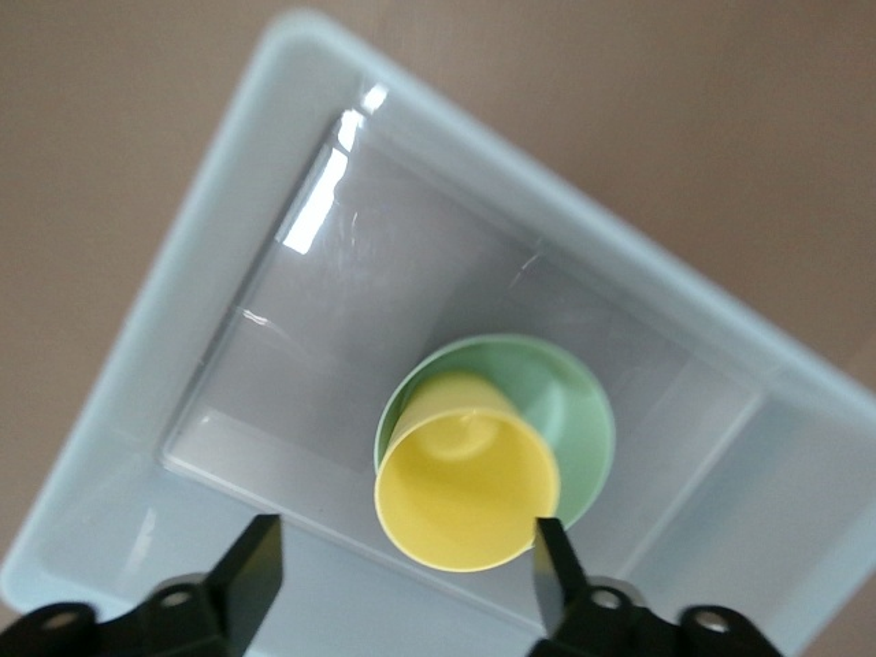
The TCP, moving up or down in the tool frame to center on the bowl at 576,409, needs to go 9 mm up.
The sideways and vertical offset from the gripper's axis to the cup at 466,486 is 23 mm to the right and 27 mm down.
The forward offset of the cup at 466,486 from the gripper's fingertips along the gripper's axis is 111 mm.
